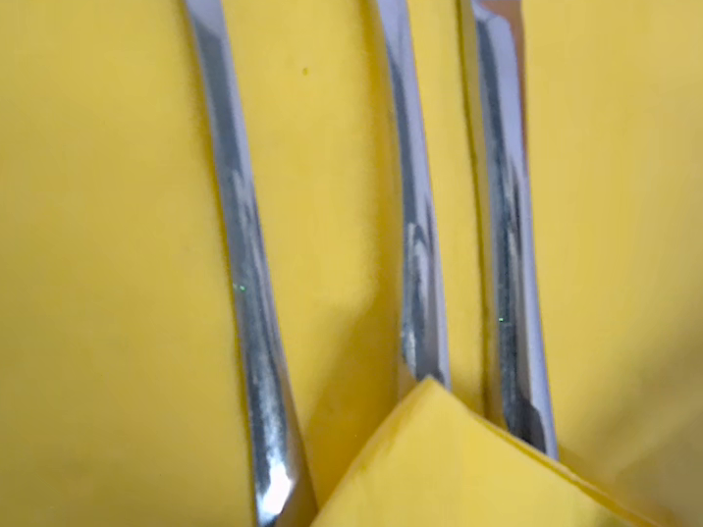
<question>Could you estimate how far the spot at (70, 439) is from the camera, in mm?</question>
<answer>about 76 mm</answer>
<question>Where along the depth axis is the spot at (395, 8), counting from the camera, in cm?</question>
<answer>about 9.7 cm</answer>
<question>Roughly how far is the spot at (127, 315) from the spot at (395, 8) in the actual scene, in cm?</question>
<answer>about 5.3 cm</answer>
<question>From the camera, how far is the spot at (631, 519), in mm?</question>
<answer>about 129 mm</answer>
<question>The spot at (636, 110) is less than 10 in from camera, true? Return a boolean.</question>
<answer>true</answer>
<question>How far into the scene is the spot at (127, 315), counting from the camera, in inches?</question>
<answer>about 3.1 in</answer>
